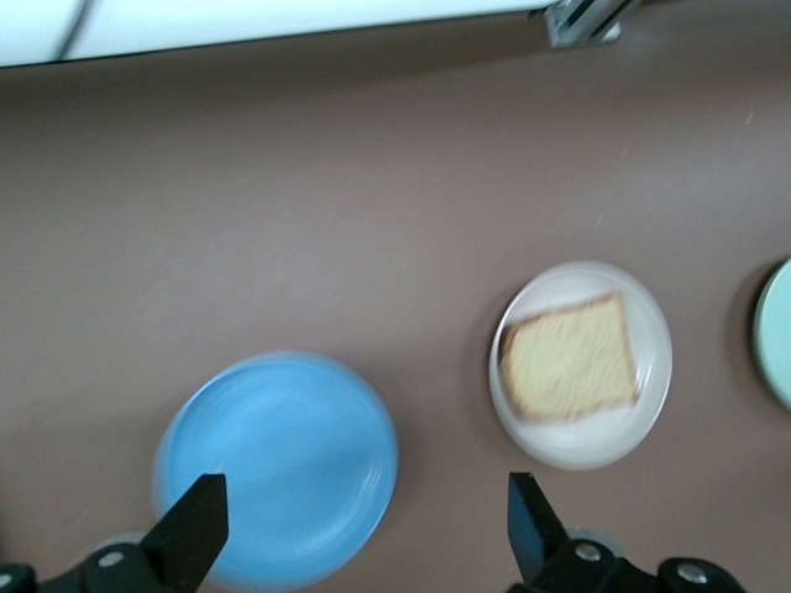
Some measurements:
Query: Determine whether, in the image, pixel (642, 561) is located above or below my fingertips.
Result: below
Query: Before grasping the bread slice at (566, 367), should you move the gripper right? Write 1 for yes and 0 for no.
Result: 1
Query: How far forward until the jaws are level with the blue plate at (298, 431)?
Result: approx. 0.262 m
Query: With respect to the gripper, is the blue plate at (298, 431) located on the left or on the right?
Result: left
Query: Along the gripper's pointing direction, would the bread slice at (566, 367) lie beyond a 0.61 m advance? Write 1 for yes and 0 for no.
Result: 0
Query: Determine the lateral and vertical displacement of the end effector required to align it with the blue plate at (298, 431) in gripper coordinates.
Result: left: 0.081 m; down: 0.078 m
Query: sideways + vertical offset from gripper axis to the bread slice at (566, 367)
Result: right: 0.175 m; down: 0.029 m
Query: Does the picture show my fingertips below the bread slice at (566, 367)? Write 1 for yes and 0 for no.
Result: 1
